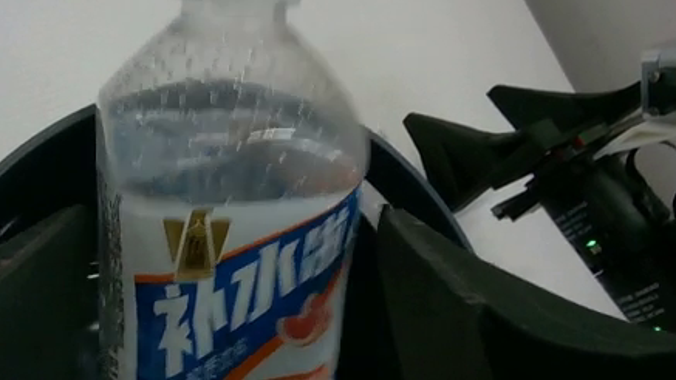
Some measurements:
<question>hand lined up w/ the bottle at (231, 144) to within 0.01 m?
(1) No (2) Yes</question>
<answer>1</answer>
